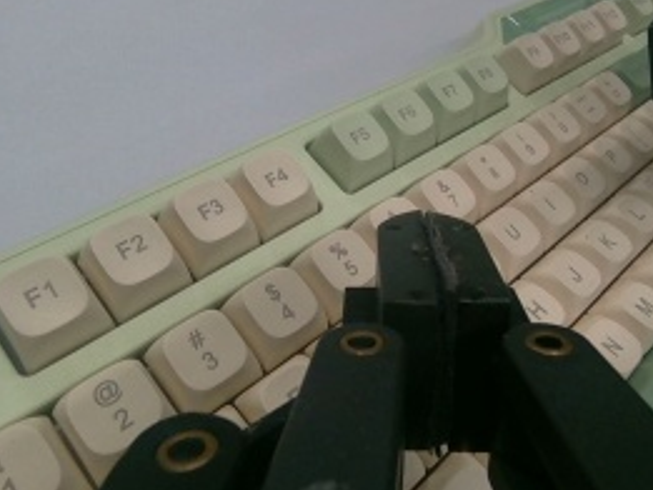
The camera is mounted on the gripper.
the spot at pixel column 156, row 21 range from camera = 0.225 m
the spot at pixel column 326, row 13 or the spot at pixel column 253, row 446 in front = the spot at pixel column 253, row 446
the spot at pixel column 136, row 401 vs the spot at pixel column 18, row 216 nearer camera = the spot at pixel column 136, row 401
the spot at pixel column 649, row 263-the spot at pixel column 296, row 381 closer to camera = the spot at pixel column 296, row 381
